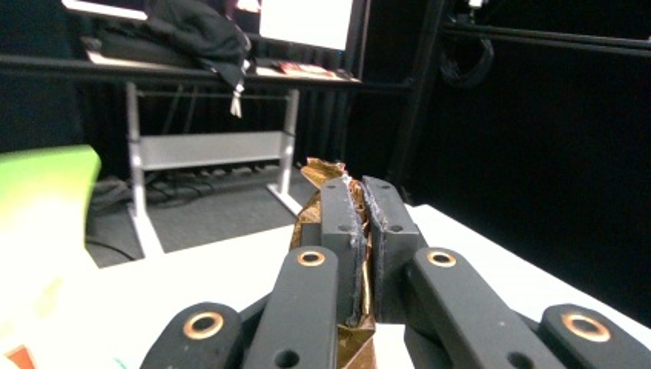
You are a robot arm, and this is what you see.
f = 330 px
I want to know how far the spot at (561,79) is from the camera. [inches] 41.4 inches
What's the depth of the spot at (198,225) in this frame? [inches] 60.6 inches
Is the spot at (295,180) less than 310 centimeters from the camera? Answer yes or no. Yes
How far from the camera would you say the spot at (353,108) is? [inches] 57.0 inches
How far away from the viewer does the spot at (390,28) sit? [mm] 1302 millimeters
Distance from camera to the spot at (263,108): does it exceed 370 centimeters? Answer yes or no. No
